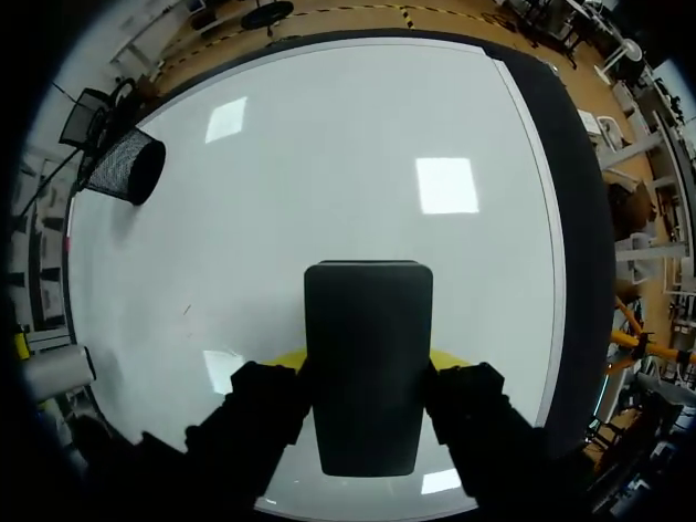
**Tell me which of pixel <185, 141> and pixel <495, 129> is more distant from the lens. Format: JSON**
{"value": "pixel <185, 141>"}

**Find out if pixel <536, 227> is farther than 2.8 in from the camera
Format: JSON**
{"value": true}

**From where this photo was taken, how far away is pixel <454, 367>? I need it in inches. No need to be exact. Format: JSON**
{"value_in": 3}

**How far into the scene is pixel <389, 84>, counting from the camera? I need it in inches. No need to be exact. Format: JSON**
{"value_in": 6}

